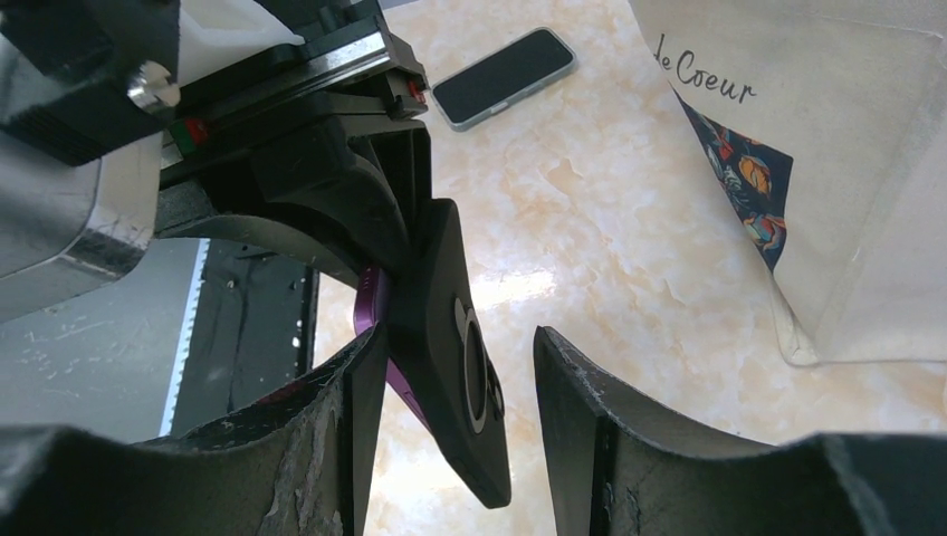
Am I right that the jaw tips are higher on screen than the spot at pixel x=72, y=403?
yes
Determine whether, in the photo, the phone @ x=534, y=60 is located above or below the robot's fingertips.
above
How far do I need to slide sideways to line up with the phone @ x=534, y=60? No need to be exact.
7 cm to the right
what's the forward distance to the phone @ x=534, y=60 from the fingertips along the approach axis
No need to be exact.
around 42 cm
